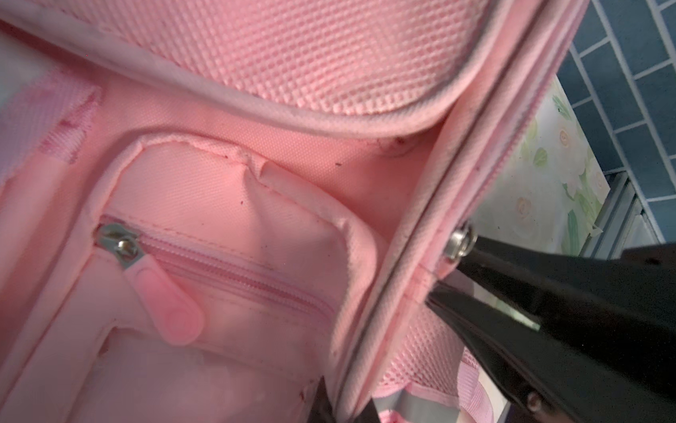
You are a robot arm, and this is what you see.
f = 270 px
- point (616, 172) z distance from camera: 18.0 inches
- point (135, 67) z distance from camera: 2.6 inches
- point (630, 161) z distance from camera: 17.3 inches
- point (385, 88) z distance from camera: 2.6 inches
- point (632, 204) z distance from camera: 17.3 inches
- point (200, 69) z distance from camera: 2.6 inches
